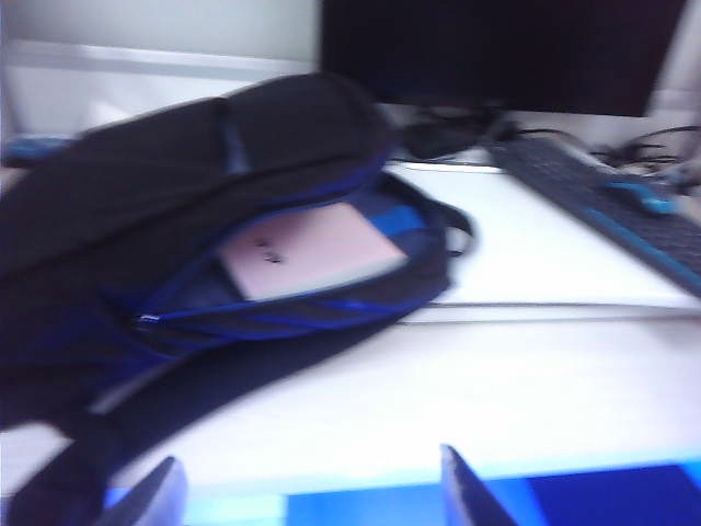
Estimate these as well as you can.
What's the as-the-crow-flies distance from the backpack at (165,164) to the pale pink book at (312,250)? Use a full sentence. As the crow flies, the backpack at (165,164) to the pale pink book at (312,250) is 5.9 inches.
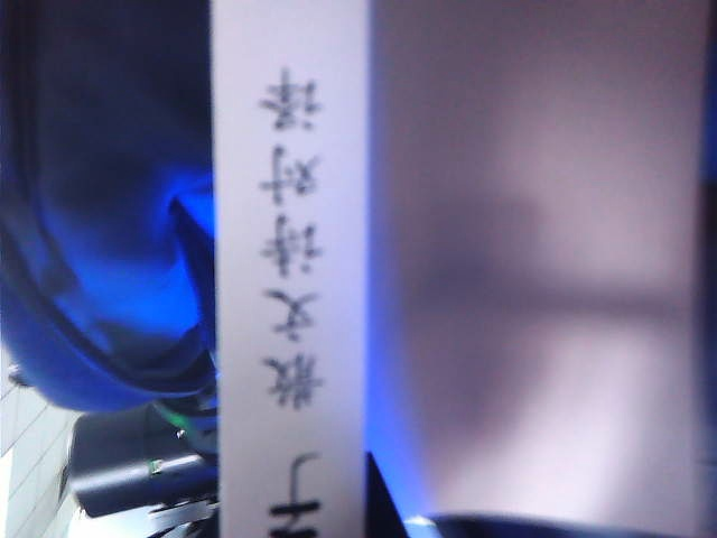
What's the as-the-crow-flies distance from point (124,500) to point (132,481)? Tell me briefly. As the crow flies, point (124,500) to point (132,481) is 0.5 inches.
